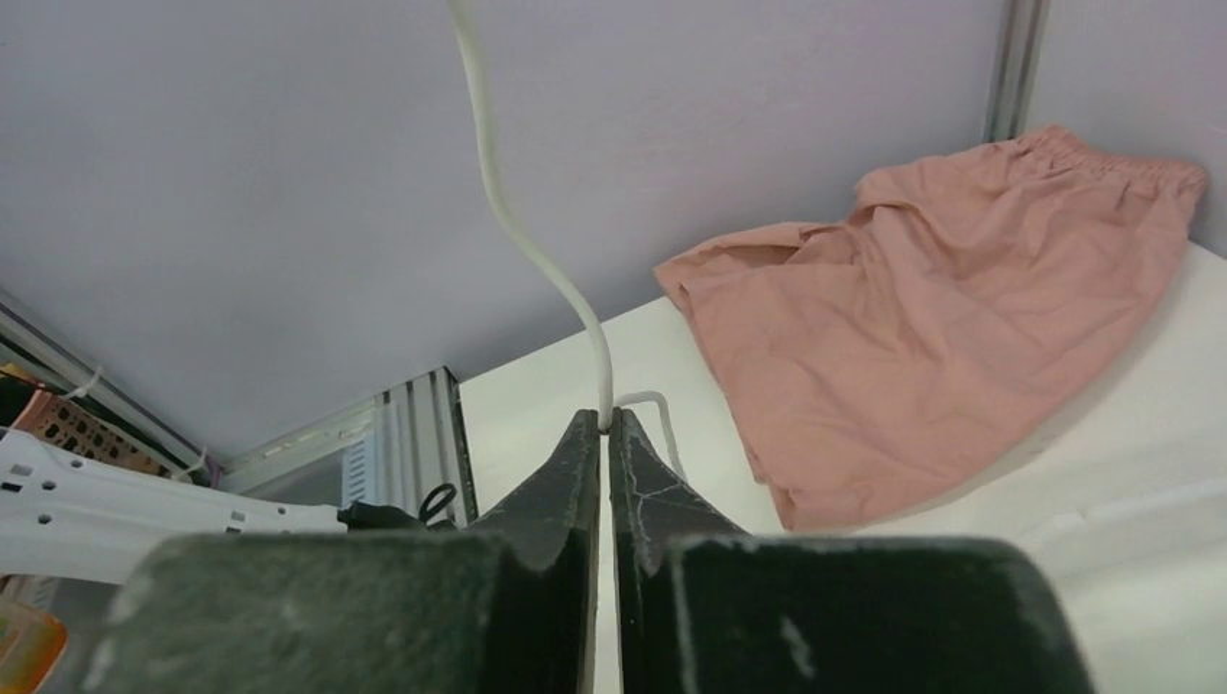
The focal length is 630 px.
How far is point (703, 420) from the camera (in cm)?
58.5
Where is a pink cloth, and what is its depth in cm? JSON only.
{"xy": [905, 326], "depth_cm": 54.9}
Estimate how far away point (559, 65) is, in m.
0.561
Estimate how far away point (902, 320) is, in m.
0.551
